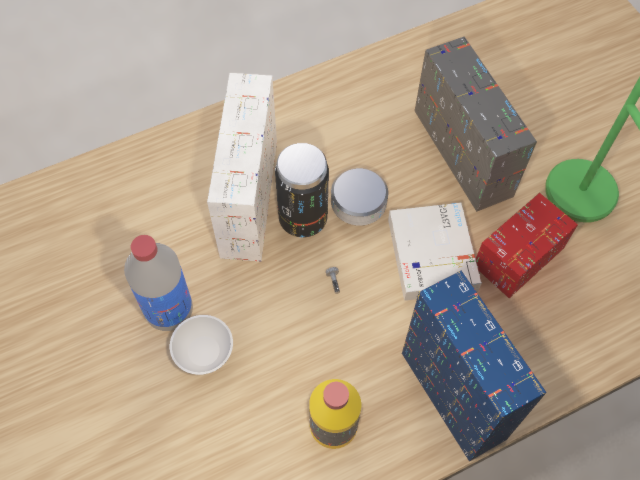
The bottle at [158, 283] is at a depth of 99.7 cm.
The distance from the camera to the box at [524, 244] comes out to 110.2 cm.
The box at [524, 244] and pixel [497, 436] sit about 27.5 cm from each other.
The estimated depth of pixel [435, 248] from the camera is 114.7 cm.
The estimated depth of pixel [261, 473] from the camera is 102.6 cm.
